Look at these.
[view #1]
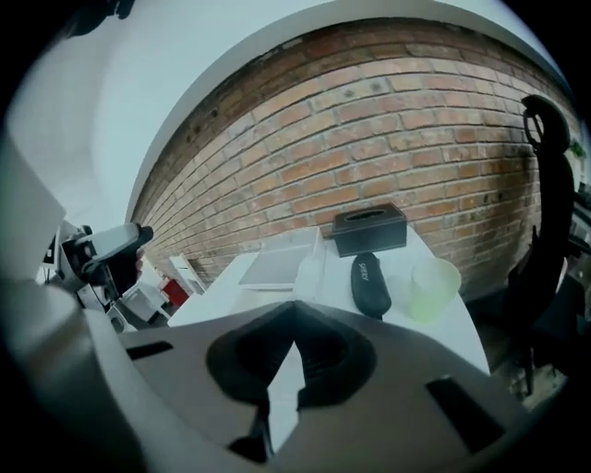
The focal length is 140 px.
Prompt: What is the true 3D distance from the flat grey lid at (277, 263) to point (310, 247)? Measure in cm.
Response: 9.9

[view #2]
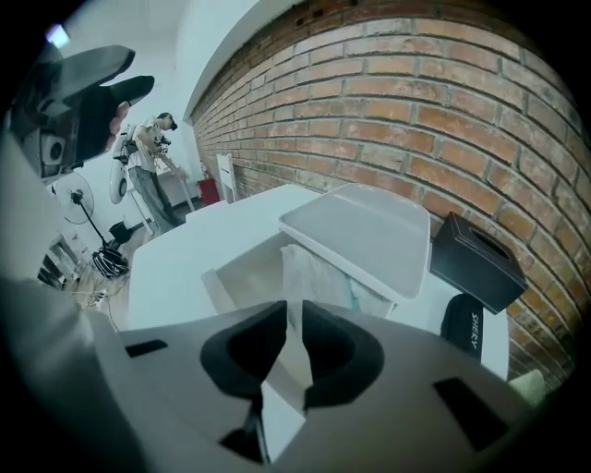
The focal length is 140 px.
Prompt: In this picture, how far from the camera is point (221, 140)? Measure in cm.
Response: 91.7

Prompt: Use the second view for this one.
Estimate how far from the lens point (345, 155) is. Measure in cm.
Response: 34.8

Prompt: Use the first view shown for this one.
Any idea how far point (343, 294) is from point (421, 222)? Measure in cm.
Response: 38.7

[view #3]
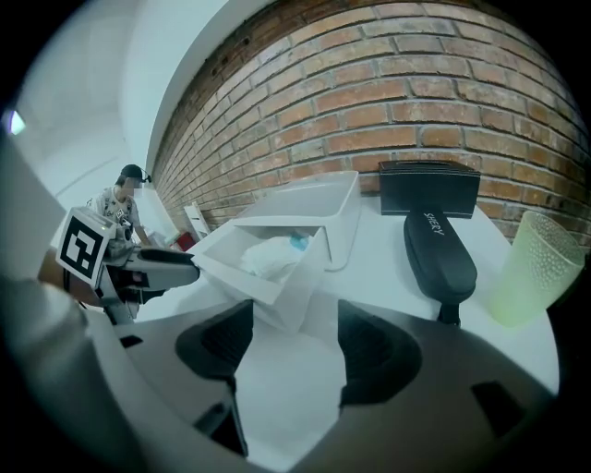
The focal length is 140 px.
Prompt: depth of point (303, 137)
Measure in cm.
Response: 35.9

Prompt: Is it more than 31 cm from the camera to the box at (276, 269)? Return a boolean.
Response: false

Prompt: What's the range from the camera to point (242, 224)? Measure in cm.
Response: 22.3

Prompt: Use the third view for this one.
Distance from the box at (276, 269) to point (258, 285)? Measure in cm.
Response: 4.8

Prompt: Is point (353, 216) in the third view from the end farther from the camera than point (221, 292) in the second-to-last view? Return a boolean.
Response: true

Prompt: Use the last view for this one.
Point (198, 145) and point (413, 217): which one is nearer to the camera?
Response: point (413, 217)

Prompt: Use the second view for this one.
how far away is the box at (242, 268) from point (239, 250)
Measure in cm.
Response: 11.2

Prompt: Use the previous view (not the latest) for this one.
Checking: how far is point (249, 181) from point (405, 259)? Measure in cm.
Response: 88.8

